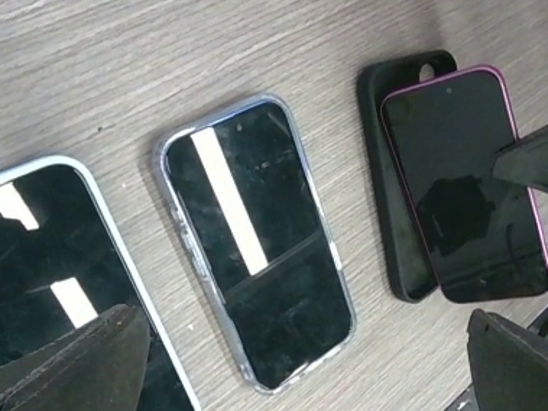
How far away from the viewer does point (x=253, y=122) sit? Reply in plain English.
Close to 0.284 m.
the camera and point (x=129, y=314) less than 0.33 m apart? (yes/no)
Yes.
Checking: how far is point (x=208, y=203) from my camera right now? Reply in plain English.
It's roughly 0.276 m from the lens.
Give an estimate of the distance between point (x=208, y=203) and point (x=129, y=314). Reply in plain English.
My estimate is 0.141 m.
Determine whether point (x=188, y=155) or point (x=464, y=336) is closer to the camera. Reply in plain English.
Point (x=188, y=155), by the look of it.
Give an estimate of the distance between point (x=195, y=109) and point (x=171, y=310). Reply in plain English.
Looks like 0.098 m.
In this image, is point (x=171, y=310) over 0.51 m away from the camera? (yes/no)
No.
